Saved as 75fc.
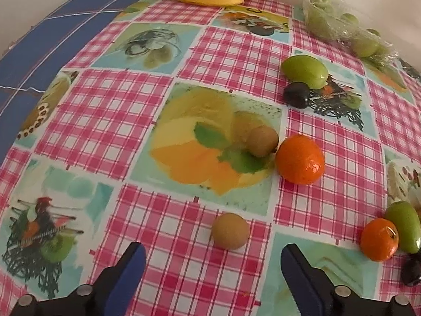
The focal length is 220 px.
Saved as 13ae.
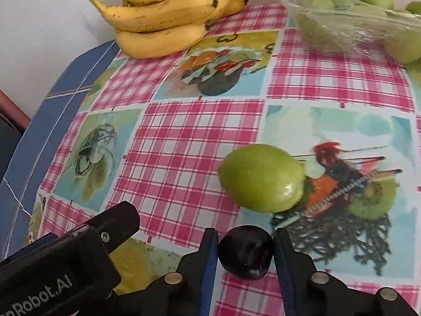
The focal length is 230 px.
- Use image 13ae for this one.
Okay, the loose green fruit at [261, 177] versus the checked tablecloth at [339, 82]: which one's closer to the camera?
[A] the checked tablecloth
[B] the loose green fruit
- B
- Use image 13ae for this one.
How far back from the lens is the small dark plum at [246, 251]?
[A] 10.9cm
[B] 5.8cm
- A
